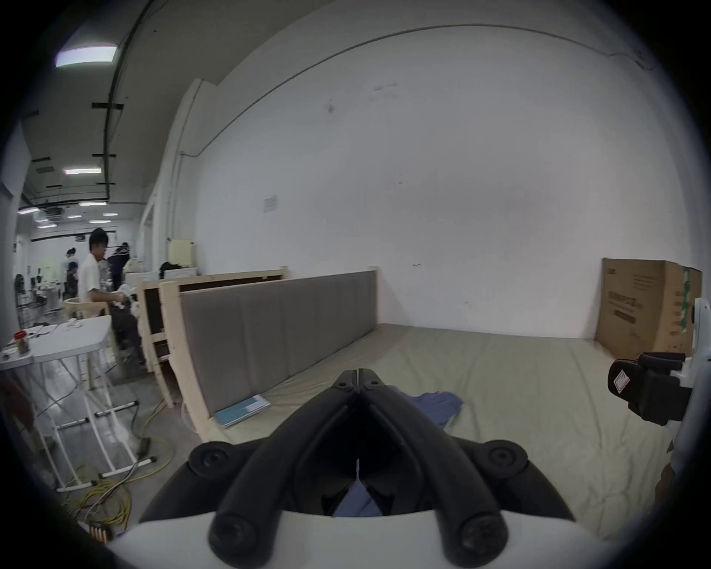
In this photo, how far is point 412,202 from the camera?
1238 millimetres

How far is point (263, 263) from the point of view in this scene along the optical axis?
6.517ft

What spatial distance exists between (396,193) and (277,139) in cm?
153.5

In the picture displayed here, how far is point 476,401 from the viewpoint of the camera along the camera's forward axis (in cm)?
50.6

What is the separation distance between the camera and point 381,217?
1.35m

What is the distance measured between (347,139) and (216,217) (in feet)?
7.40

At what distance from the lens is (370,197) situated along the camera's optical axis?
1.37 m

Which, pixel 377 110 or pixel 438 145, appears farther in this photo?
pixel 377 110

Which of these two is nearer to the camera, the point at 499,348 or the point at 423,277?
the point at 499,348

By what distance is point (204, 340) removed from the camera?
0.43 metres

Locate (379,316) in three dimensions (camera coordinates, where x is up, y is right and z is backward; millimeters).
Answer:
(-211, 161, -1432)

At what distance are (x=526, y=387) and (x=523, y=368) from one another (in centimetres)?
15.1

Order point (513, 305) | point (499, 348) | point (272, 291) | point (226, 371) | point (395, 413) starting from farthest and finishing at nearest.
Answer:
point (513, 305) > point (499, 348) > point (272, 291) > point (226, 371) > point (395, 413)

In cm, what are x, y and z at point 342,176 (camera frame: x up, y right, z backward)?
(82.9, -10.3, -146.0)

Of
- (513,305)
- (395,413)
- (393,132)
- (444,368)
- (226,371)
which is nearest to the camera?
(395,413)

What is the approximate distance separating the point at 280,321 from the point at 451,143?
1.39 m

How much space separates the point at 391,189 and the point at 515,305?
3.475ft

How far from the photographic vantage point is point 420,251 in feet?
4.11

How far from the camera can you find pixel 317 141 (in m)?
1.54

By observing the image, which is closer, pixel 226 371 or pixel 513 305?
pixel 226 371

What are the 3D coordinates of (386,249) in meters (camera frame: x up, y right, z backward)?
(0.234, 0.197, -1.361)

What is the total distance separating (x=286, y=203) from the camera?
1.76m

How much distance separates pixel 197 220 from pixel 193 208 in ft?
1.44
